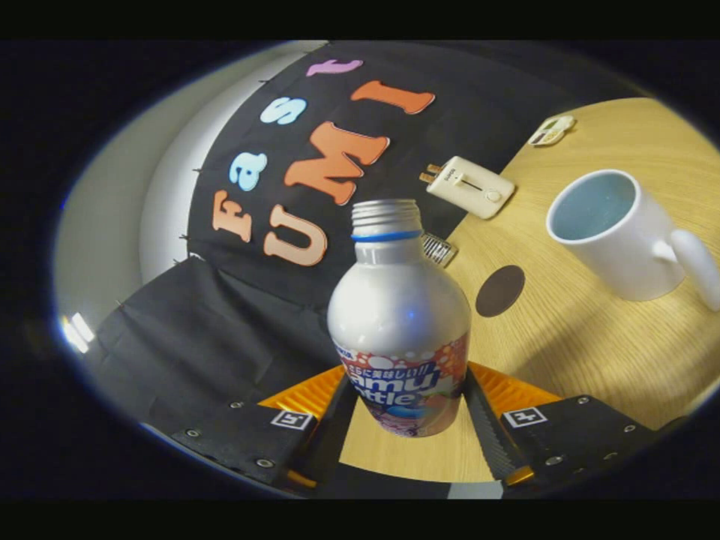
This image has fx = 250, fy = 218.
1. Given 20cm, is the surface at <566, 205> nearer the camera than that?
[A] No [B] Yes
B
2. Tell me if the surface at <235, 331> is nearer to the camera than 40cm.
[A] No [B] Yes
A
3. Which would the camera see as farther away: the surface at <451, 143> or the surface at <393, 410>?
[A] the surface at <451, 143> [B] the surface at <393, 410>
A
4. What is the true 3D distance from the surface at <393, 410> to the surface at <235, 331>?
[A] 106.6cm [B] 360.6cm [C] 160.0cm [D] 240.2cm
A
5. how far away is the surface at <508, 385> from the camera in this shot
[A] 8.4cm [B] 4.1cm [C] 2.0cm [D] 0.9cm
A
6. How far does the surface at <506, 346> lie from the point of view of this shot?
[A] 77.5cm [B] 19.1cm [C] 156.1cm [D] 38.5cm
B
7. distance camera the surface at <443, 385>
[A] 1.9cm [B] 9.2cm [C] 3.2cm [D] 5.4cm
B
